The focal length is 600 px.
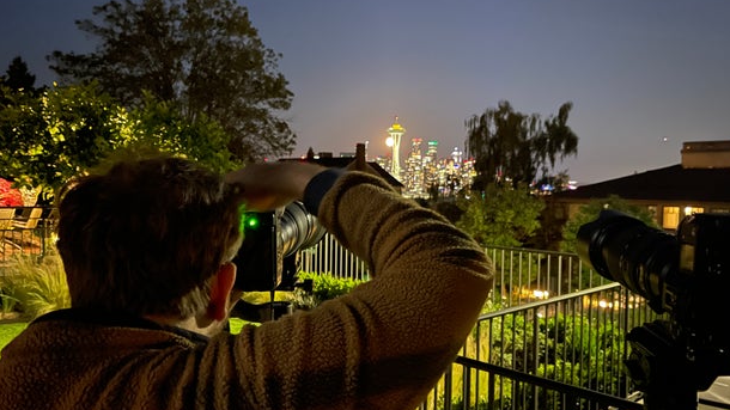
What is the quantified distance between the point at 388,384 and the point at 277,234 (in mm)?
790

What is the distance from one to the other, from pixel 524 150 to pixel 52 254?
1292 inches

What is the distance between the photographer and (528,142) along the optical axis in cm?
3782

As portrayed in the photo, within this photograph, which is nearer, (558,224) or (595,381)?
(595,381)

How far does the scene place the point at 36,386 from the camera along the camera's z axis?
79 centimetres

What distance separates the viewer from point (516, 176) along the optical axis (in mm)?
37824

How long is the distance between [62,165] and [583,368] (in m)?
8.02

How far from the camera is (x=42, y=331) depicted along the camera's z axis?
82 cm

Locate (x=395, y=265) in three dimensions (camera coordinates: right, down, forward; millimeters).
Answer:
(41, 82, 807)

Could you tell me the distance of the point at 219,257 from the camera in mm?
925

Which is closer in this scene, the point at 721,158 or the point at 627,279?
the point at 627,279

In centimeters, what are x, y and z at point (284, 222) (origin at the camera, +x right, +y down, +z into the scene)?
(-21, 5, 155)

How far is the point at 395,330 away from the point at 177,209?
37cm

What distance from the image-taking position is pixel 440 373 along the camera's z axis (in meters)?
0.80

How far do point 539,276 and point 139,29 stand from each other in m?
22.5

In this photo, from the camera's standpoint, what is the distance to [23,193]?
16395 mm

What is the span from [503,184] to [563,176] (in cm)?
754

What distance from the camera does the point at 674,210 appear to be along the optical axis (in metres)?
31.7

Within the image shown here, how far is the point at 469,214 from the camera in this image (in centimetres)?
2674

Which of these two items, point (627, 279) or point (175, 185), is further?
point (627, 279)

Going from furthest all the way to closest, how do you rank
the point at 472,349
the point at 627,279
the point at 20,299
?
the point at 20,299
the point at 472,349
the point at 627,279

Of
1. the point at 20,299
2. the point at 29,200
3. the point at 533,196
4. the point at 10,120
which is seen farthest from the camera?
the point at 533,196

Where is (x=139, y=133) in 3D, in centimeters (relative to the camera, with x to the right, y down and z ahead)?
(-347, -110, 930)
